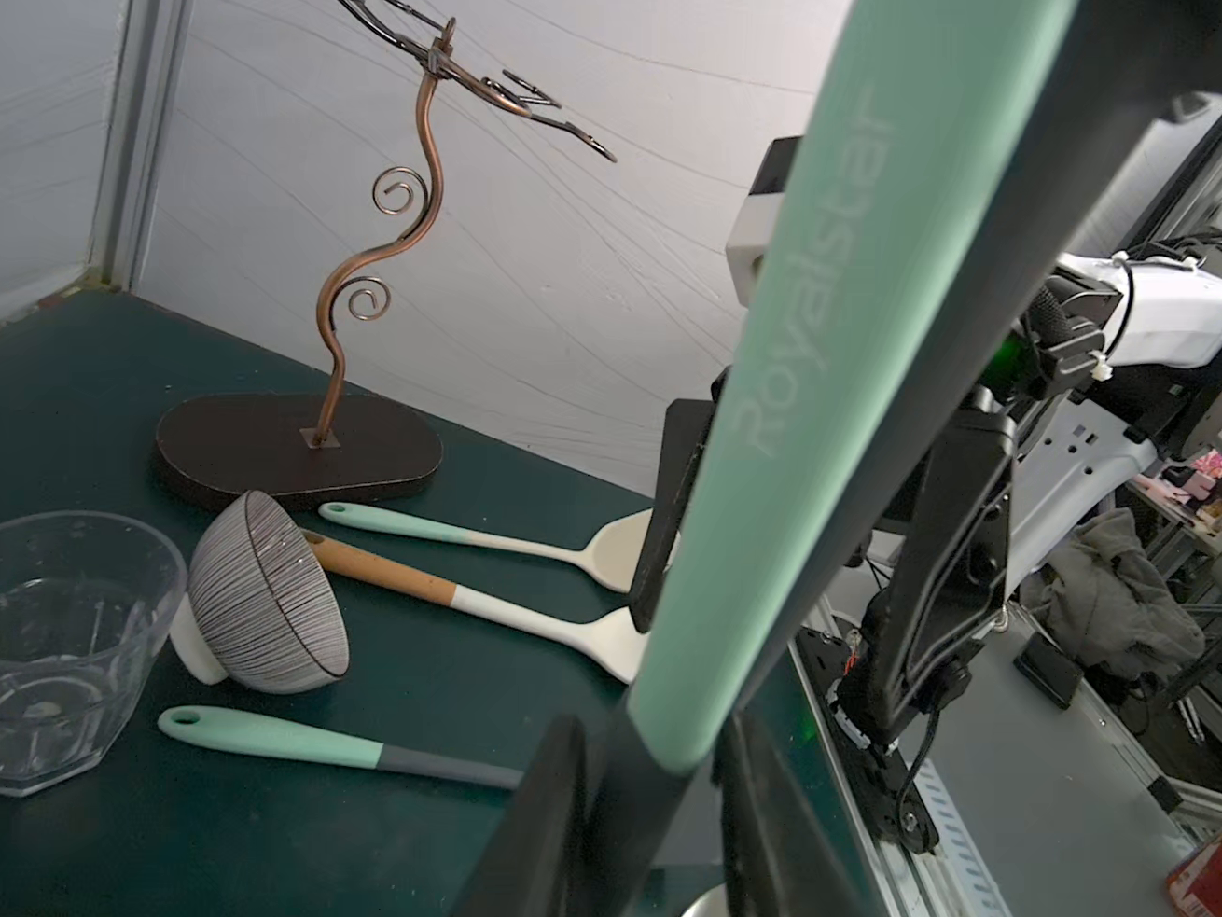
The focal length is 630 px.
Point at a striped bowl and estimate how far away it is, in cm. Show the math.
Pixel: (275, 595)
Endpoints: (209, 526), (290, 694)
Size in the image = sqrt((290 - 209)^2 + (694 - 526)^2) = 187 px
Actual size ≈ 9.2 cm
Distance = focal length * actual size / size in the image = 630 * 9.2 / 187 = 31.0 cm
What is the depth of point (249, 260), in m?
0.600
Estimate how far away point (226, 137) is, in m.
0.554
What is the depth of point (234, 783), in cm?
31.2
